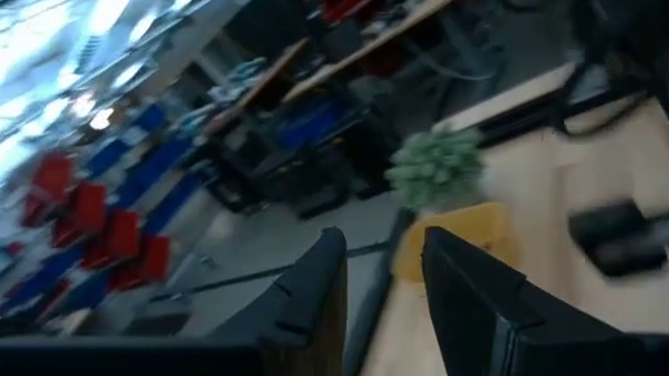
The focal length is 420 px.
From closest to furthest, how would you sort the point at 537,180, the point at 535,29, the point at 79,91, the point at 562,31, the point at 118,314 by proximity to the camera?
the point at 537,180 → the point at 562,31 → the point at 535,29 → the point at 118,314 → the point at 79,91

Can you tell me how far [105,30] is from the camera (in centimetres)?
451.7

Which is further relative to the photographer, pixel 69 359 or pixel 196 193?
pixel 196 193

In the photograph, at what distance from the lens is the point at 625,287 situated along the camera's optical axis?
16.09 inches

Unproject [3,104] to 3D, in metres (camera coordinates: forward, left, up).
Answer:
(4.208, 3.351, 0.852)

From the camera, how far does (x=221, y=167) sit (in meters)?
4.167

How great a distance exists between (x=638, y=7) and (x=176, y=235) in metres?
4.329

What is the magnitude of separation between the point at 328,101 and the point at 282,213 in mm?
1087

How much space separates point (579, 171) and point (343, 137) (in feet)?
6.938

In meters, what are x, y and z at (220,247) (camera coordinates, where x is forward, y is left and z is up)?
(4.296, 1.157, -0.602)

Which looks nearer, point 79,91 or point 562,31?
point 562,31

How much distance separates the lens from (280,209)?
3.948 metres

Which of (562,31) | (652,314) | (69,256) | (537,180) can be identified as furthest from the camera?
(69,256)

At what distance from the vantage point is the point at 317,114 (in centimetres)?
331.2

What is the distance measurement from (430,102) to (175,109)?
9.784 feet

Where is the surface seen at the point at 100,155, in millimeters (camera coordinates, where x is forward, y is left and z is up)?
(4310, 2411, 335)

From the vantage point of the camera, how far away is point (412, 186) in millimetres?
629

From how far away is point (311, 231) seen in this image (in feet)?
10.236

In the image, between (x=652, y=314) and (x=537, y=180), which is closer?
(x=652, y=314)

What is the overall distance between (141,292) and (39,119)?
82.75 inches

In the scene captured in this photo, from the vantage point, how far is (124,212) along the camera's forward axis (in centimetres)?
356.4

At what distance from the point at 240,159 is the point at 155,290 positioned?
165.5cm

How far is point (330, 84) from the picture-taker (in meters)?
3.586
